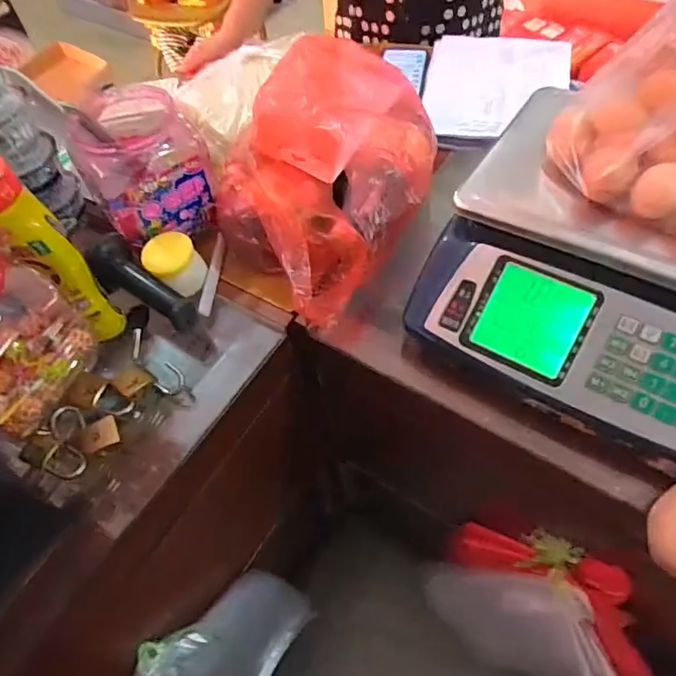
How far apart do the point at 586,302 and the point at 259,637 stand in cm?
70.7

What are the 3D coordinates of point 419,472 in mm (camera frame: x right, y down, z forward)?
(167, 275, 1053)

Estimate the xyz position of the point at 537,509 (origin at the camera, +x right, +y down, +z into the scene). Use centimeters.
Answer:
(38.2, 32.8, 98.7)

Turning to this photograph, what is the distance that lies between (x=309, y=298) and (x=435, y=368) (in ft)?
0.529

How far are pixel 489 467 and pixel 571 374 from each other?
1.933ft

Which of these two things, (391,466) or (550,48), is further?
(391,466)

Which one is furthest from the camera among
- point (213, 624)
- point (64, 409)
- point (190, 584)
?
point (190, 584)

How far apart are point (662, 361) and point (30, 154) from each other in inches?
27.80

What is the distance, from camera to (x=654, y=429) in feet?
1.475

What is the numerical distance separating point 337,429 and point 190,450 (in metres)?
0.561

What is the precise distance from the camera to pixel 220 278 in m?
0.629

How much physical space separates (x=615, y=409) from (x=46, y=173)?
0.686 metres

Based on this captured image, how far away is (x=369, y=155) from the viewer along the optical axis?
0.586 metres

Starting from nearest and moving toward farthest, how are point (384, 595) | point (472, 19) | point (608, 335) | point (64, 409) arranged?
point (608, 335)
point (64, 409)
point (472, 19)
point (384, 595)

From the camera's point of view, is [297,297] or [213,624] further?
[213,624]

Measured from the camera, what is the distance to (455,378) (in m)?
0.570

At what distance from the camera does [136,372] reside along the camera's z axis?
555 millimetres

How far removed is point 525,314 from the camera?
0.500 metres

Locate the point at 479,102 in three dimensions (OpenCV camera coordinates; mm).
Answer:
(210, -351, 766)

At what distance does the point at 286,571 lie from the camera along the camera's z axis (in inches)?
49.48

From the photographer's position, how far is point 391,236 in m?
0.582

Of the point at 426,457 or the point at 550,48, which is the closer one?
the point at 550,48

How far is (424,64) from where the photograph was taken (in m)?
0.846
